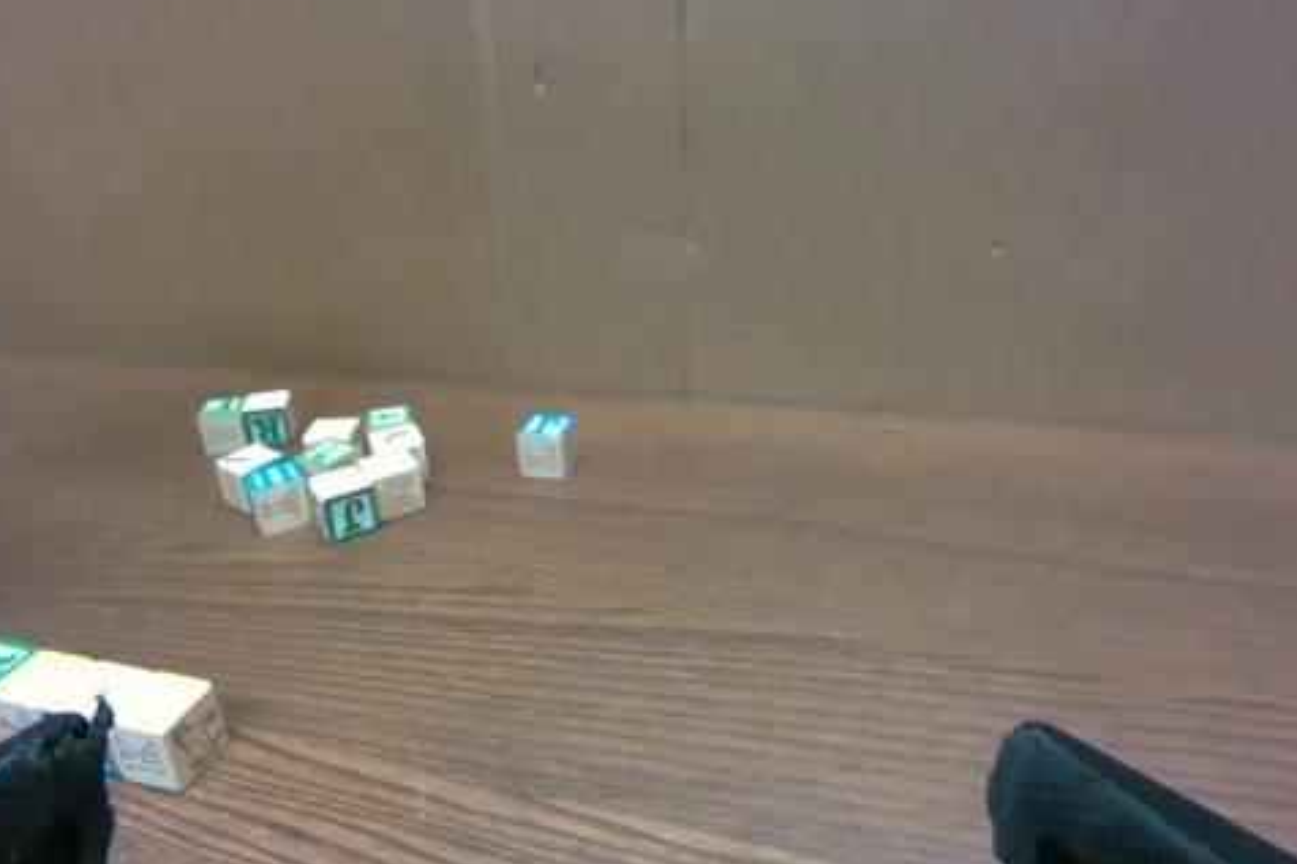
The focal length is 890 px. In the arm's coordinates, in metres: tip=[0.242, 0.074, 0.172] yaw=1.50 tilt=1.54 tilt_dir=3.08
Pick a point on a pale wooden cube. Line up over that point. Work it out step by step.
Pale wooden cube: pixel (393, 470)
Where the gripper would land: below the image
Offset right in the image: about -0.117 m
Offset up in the image: about 0.381 m
Image right, in the arm's axes = (cos(yaw), sin(yaw)) = (cos(1.50), sin(1.50)) = (0.071, 0.997)
Image up, in the arm's axes = (-sin(yaw), cos(yaw)) = (-0.997, 0.071)
Move = offset right * image right + offset up * image up = -0.117 * (0.071, 0.997) + 0.381 * (-0.997, 0.071) = (-0.388, -0.090) m
Goal = tip + move = (0.242, 0.074) + (-0.388, -0.090) = (-0.146, -0.016) m
Distance to move = sqrt((-0.388)^2 + (-0.090)^2) = 0.398 m
Lined up already (within 0.02 m)? 0.398 >= 0.02, so no
